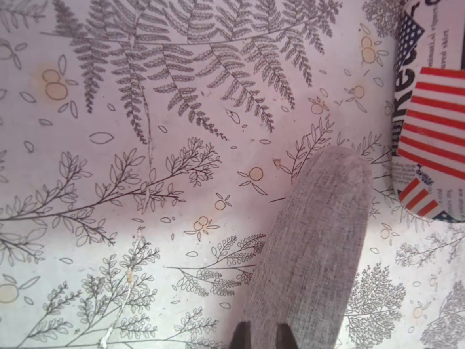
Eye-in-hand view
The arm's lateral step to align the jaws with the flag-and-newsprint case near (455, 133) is 10.4 cm right.
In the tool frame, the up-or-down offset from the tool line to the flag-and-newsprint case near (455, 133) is 4.4 cm up.
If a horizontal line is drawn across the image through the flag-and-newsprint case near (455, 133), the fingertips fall below it.
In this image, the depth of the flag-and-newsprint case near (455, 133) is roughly 14.9 cm.
